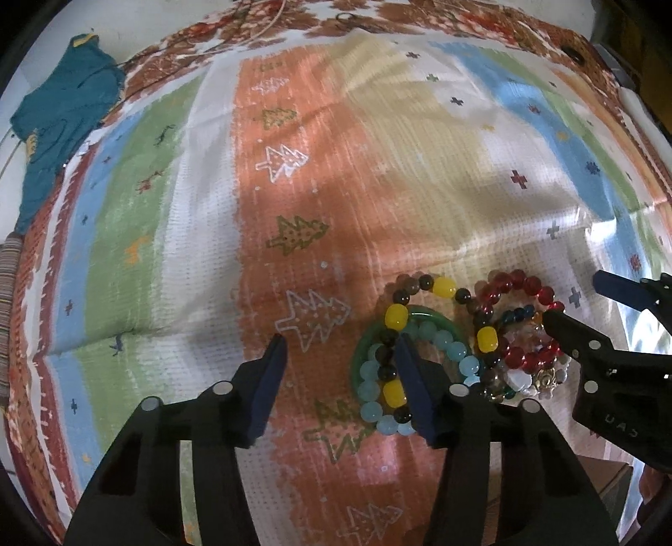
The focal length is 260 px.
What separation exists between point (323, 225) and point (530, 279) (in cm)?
14.7

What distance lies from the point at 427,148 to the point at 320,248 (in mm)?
125

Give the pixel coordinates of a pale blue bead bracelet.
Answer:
[455,350]

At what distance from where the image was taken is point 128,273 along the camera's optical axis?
161 mm

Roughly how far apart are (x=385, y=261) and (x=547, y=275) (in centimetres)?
12.5

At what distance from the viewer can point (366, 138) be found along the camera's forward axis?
0.632ft

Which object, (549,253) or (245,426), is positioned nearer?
(245,426)

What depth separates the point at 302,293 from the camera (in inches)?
5.69

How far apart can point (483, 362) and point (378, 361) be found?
0.06 metres

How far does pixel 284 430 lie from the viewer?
124 millimetres

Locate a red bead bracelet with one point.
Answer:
(525, 283)

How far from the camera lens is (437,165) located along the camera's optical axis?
0.584 ft

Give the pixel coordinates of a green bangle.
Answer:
(437, 314)

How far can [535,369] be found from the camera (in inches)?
4.56

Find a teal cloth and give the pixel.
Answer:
[63, 114]

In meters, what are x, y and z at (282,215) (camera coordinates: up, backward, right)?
(0.043, -0.175, -0.041)

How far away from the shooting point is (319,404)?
5.15 inches

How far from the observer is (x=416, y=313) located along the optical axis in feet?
0.47

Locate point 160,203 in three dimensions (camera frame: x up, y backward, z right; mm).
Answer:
(65, -183, -161)

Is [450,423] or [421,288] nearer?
[450,423]

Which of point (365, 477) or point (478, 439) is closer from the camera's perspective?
point (478, 439)

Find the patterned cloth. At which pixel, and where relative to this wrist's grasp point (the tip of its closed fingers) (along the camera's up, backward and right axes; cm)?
(294, 188), offset (10.0, -5.0, -3.4)

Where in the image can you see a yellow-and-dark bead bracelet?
(397, 317)
